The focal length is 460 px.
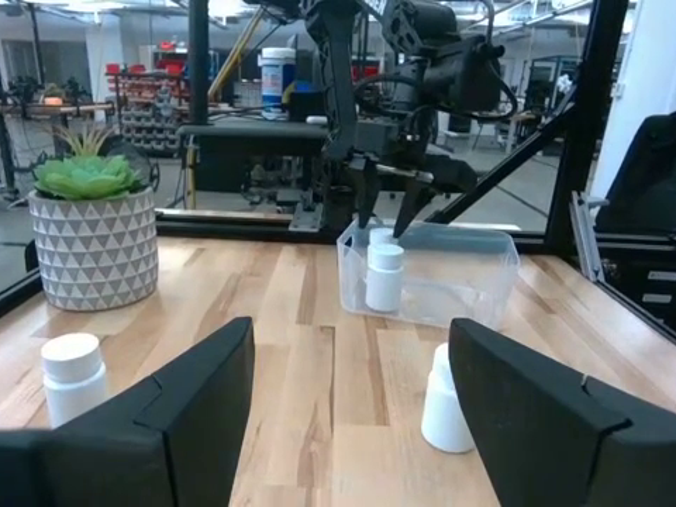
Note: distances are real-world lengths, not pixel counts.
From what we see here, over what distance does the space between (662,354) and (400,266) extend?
0.30 metres

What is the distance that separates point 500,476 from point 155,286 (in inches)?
22.50

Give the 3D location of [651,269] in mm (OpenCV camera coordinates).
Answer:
(554, 29, 834)

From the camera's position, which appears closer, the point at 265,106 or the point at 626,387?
the point at 626,387

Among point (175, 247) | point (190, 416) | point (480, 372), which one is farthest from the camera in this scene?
point (175, 247)

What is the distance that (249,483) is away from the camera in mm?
319

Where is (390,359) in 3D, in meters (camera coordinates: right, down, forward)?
(0.053, 0.108, 0.467)

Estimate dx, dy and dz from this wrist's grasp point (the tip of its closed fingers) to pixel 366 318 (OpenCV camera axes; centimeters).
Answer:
(2.9, 5.7, 43.4)

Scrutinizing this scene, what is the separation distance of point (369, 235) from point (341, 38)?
0.921 ft

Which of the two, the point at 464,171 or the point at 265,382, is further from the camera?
the point at 464,171

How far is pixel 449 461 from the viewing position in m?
0.34

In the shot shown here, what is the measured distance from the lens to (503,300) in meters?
0.52

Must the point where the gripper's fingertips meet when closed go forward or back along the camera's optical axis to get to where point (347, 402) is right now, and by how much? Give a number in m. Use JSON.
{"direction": "forward", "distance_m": 0.292}

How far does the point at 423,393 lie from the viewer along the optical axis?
422 mm

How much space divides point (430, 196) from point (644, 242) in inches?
21.00

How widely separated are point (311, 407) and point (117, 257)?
0.946 ft

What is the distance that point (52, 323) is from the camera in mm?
486

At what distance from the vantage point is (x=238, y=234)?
80.6cm

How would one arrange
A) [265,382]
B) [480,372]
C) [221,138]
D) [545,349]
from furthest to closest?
[221,138] → [545,349] → [265,382] → [480,372]

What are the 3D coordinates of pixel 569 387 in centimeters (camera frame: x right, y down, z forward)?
(3.6, 2.1, 7.2)

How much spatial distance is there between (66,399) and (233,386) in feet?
0.85

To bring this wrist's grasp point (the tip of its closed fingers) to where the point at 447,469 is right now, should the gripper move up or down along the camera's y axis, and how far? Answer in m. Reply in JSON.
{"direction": "down", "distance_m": 0.138}

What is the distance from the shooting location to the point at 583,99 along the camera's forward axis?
729mm

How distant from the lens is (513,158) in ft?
2.56

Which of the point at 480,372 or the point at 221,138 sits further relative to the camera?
the point at 221,138

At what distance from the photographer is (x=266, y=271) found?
66.9cm

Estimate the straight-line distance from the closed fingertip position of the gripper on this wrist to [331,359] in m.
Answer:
0.36
